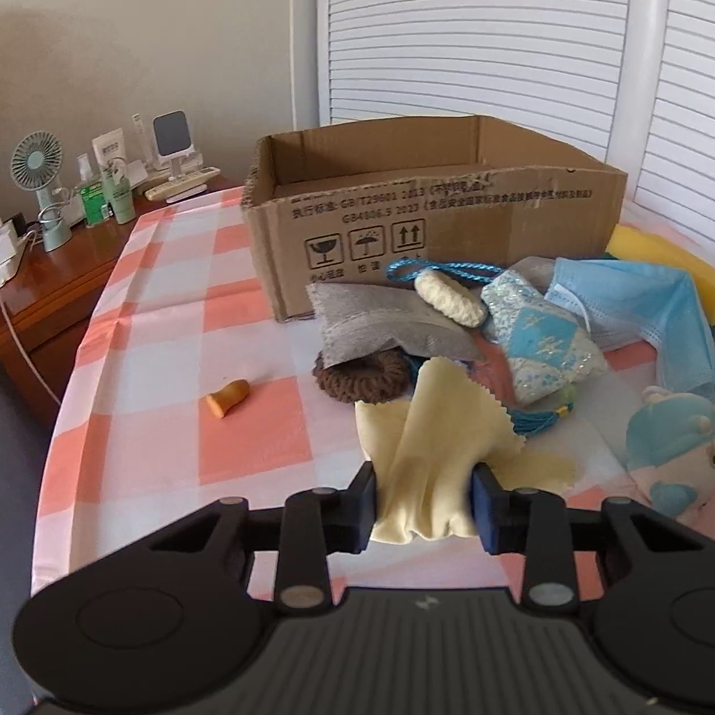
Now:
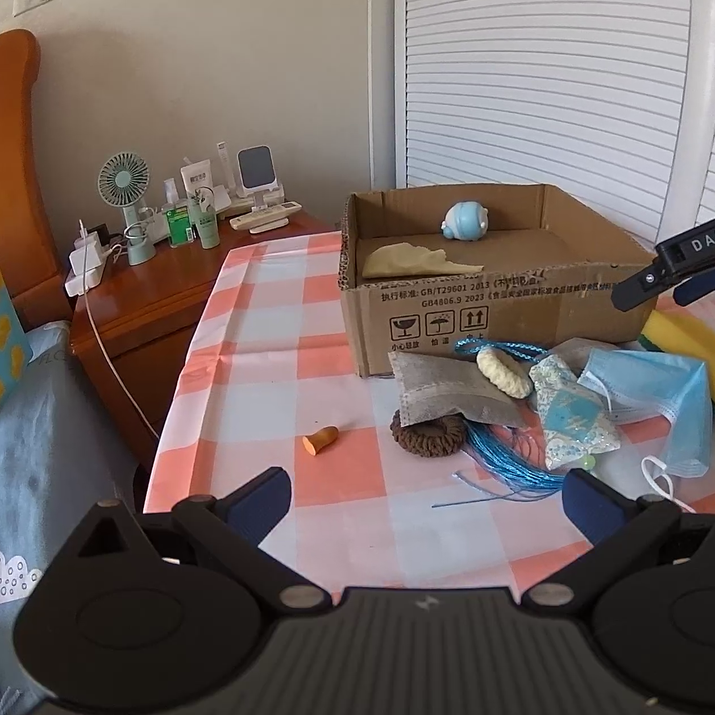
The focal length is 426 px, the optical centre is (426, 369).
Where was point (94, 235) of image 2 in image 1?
[8, 224]
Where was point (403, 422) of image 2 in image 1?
[328, 362]
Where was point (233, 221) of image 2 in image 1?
[149, 193]
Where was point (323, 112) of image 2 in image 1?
[243, 77]
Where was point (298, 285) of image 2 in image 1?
[209, 237]
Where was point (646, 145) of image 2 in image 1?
[586, 79]
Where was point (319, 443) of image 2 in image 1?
[227, 402]
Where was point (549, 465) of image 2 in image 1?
[521, 400]
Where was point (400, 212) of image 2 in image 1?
[320, 152]
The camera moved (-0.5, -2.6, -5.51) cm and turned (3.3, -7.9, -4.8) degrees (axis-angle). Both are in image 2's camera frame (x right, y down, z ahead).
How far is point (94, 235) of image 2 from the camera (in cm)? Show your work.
Same point in image 1: (8, 224)
Lens distortion: too large to triangulate
Estimated depth: about 55.8 cm
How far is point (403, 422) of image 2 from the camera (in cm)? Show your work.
Same point in image 1: (328, 362)
Lens distortion: small
Corrected for the turn = (328, 362) rotated by (-3.3, 7.9, 4.8) degrees = (388, 381)
Shift in y = 381 - 422 = -41 px
Pixels from centre = 381 - 369 = 12 px
Depth = (focal length * move down - pixels from centre * move ahead) / shift = (426 * (-2.6) - 12 * (-5.51)) / (-41) = (-1107.6 - (-66.12)) / (-41) = -1041.48 / (-41) = 25.4 cm
